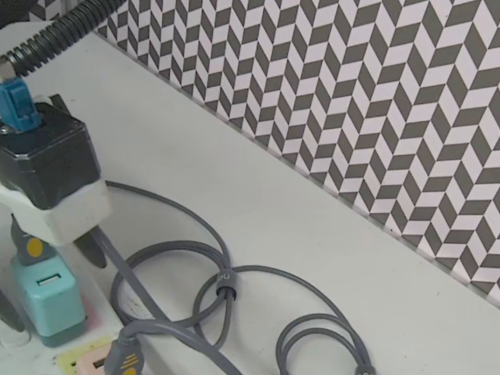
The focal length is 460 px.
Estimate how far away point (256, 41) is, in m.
0.584
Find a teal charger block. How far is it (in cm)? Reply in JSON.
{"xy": [50, 291], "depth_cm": 28.3}
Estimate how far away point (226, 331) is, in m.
0.401
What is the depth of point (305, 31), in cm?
54.2
